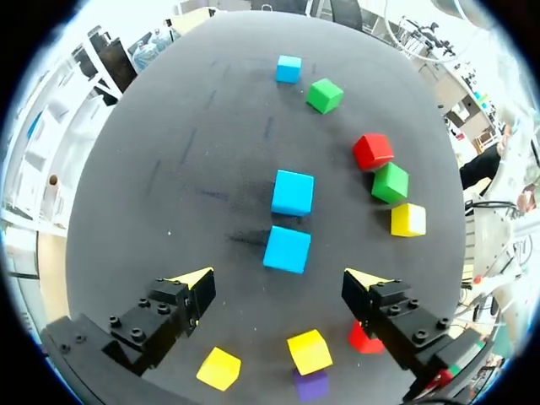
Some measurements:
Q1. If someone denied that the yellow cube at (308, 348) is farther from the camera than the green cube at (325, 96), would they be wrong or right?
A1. Right

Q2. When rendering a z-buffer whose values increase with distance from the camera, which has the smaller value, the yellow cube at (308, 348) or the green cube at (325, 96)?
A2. The yellow cube

